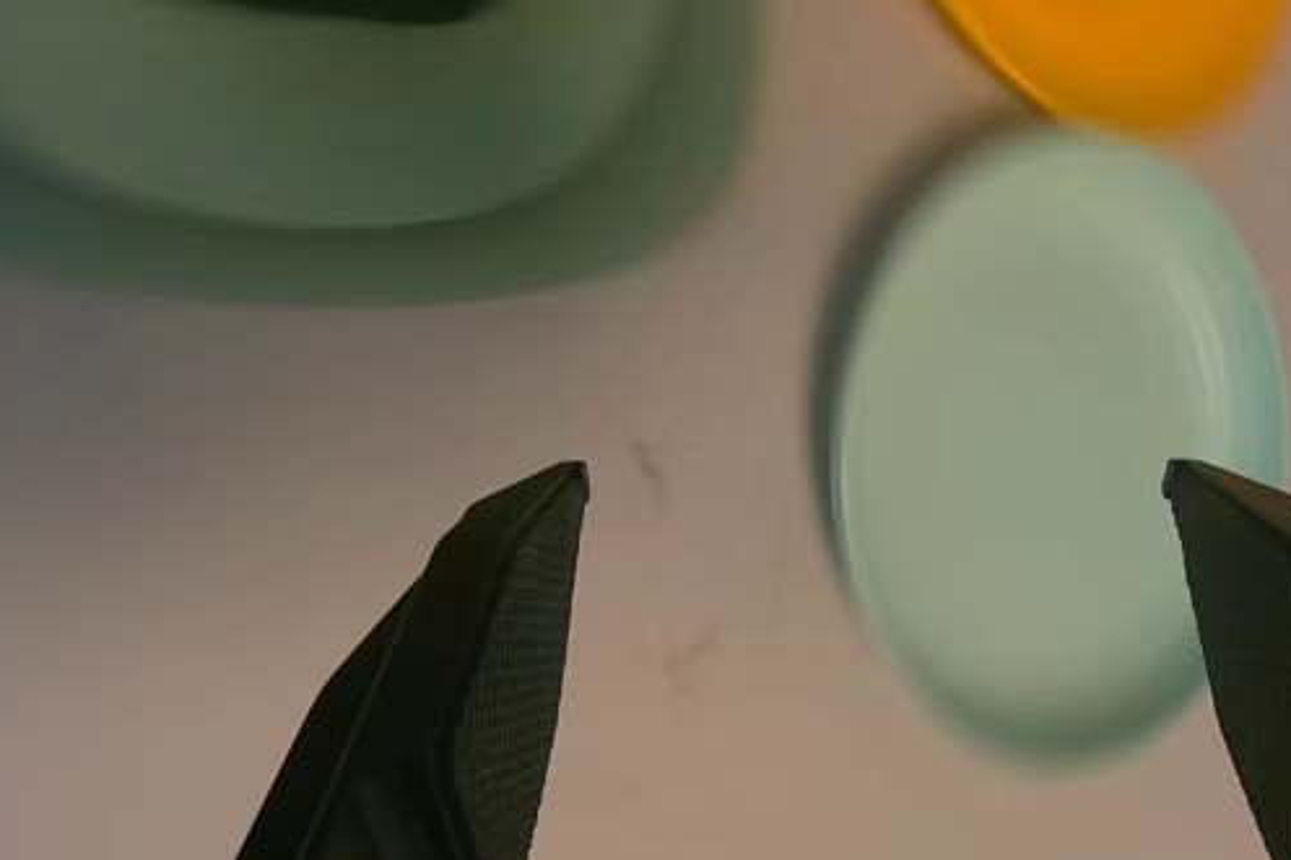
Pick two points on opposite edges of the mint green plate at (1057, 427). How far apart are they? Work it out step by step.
True span ~ 18.3 cm
Endpoints: (944, 713), (1162, 163)
Span in pixels = sqrt((1162 - 944)**2 + (713 - 163)**2) = 592 px
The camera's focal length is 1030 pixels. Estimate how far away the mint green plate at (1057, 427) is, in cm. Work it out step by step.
Distance from the camera = focal length * true span / span in pixels = 1030 * 18.3 / 592 = 31.8 cm
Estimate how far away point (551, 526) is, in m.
0.109
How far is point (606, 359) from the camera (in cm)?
25.4
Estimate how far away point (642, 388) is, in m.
0.259
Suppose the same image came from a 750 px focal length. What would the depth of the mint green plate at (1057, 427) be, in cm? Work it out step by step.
Distance from the camera = focal length * true span / span in pixels = 750 * 18.3 / 592 = 23.2 cm
